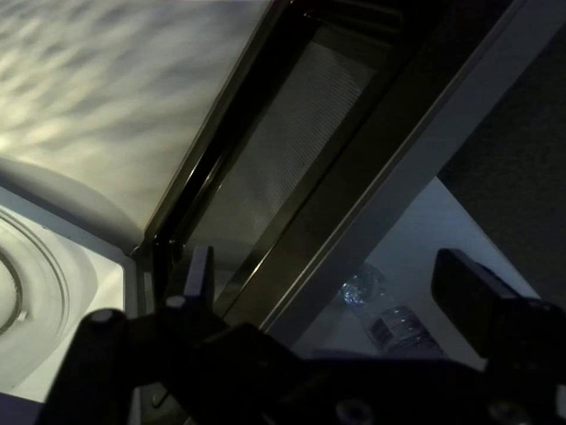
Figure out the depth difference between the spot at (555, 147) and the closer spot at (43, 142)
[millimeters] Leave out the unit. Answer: 1572
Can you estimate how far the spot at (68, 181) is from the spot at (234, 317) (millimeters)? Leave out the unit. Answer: 266
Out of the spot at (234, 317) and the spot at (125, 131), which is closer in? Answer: spot at (234, 317)
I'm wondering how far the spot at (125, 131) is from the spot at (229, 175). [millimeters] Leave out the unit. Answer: 118
